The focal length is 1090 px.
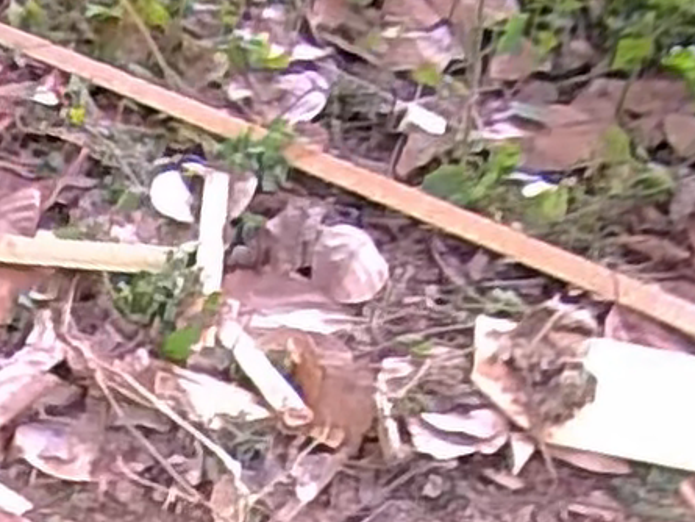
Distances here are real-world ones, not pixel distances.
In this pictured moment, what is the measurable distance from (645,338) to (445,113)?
1.150ft

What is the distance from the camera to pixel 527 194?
959 millimetres

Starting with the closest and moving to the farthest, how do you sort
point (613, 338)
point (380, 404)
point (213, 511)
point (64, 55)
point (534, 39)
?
1. point (213, 511)
2. point (380, 404)
3. point (613, 338)
4. point (64, 55)
5. point (534, 39)

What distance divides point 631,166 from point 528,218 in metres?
0.129

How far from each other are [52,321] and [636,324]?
42.8 centimetres

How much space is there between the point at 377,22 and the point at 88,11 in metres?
0.315

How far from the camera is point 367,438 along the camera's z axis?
0.710 metres

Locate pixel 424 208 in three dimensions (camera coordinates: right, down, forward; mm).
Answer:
(63, -43, 924)

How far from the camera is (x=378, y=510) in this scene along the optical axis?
677mm

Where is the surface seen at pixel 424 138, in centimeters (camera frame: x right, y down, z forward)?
(7.1, -11.5, 104.3)

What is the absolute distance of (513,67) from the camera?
1168 millimetres

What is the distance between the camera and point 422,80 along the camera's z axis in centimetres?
116.0

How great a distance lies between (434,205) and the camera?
36.26 inches

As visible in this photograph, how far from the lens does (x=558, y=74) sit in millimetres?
1186

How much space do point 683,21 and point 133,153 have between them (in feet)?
1.843

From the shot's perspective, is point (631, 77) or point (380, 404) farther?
point (631, 77)

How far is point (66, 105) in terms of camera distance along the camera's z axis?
970 mm

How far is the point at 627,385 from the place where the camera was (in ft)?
2.504

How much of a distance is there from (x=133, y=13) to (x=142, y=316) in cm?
47.1

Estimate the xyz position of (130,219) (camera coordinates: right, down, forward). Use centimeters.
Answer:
(-17.7, -3.4, 88.2)

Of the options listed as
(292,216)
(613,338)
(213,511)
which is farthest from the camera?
(292,216)

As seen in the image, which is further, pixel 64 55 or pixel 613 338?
pixel 64 55

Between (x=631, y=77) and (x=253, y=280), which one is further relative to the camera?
(x=631, y=77)
